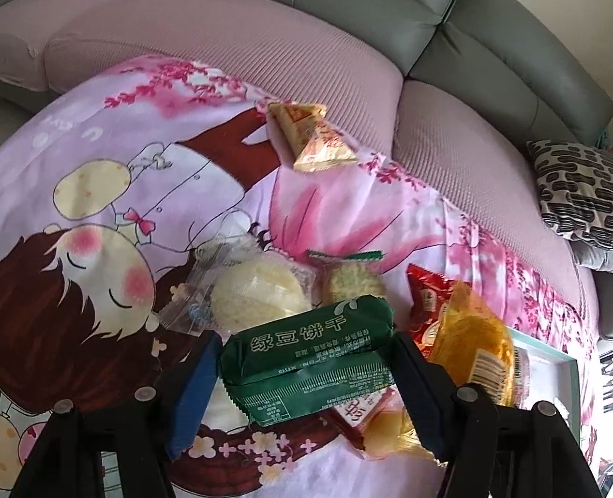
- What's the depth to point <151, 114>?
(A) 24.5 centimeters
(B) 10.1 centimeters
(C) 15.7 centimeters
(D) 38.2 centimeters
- A
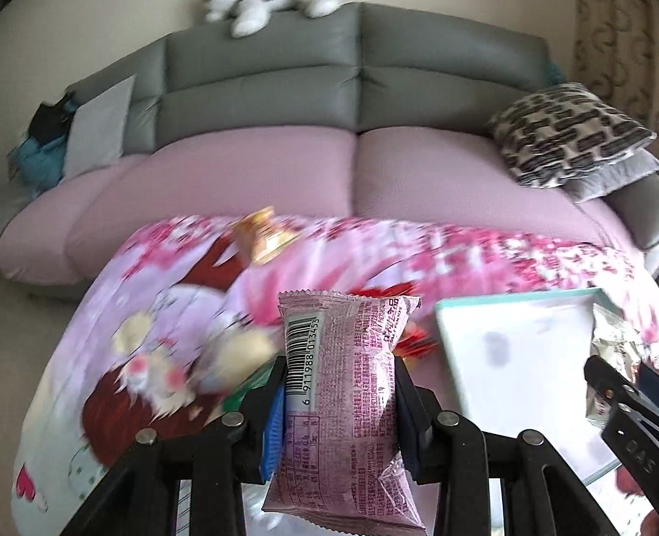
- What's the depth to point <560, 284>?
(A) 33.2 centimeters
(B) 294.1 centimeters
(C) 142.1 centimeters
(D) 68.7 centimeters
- A
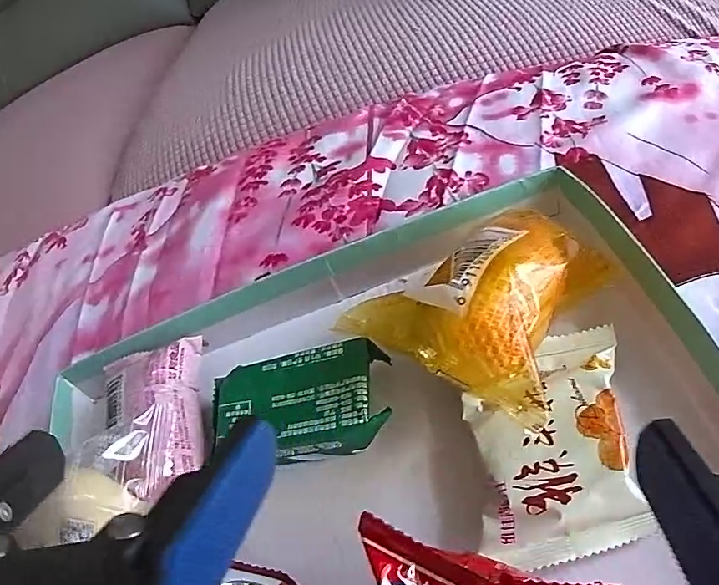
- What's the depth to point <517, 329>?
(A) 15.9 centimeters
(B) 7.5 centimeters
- A
